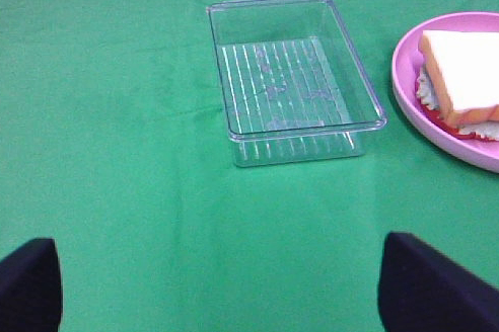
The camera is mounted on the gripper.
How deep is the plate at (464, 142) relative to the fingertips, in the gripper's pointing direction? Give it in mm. It's 318 millimeters.
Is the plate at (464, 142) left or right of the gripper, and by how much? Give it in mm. About 225 millimeters right, I think.
